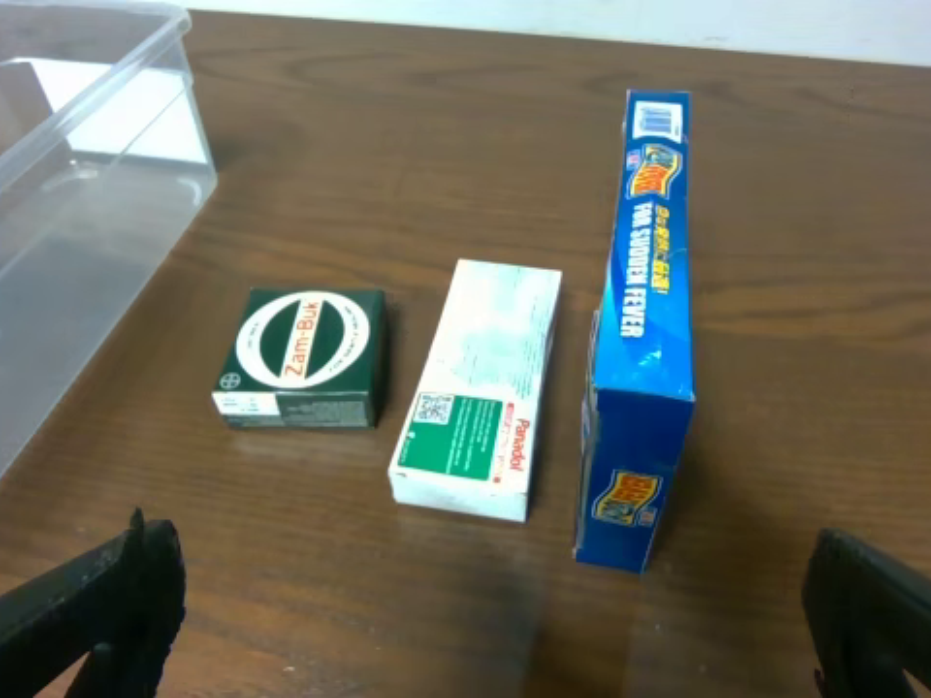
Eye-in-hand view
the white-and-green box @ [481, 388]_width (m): 0.049
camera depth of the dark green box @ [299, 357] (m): 0.261
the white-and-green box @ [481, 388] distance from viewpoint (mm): 250
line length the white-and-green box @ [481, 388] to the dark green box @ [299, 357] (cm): 7.7
